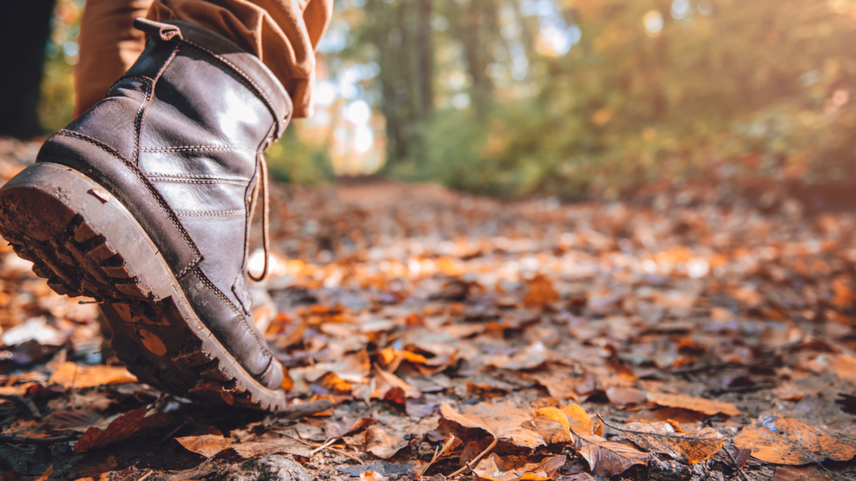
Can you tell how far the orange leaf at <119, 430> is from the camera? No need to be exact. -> 0.36 m, roughly.
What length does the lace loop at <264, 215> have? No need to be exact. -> It's 0.11 m long.
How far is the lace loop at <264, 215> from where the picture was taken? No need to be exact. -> It's about 0.47 m away.
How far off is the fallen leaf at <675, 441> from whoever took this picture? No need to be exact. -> Roughly 0.37 m.
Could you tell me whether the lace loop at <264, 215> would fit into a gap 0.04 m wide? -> yes
